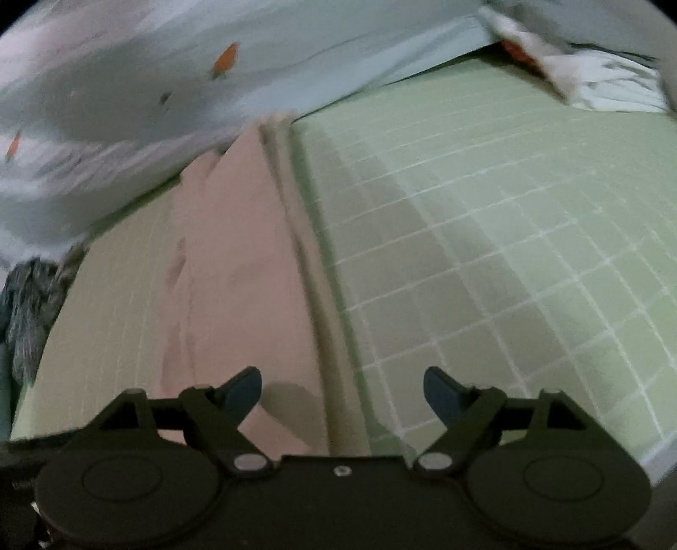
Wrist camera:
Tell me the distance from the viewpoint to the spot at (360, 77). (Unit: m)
0.431 m
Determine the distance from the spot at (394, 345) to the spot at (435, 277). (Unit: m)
0.054 m
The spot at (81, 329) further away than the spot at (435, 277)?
yes
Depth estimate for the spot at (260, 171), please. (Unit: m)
0.306 m
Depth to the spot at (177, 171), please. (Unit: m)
0.471 m
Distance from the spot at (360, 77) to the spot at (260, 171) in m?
0.286 m
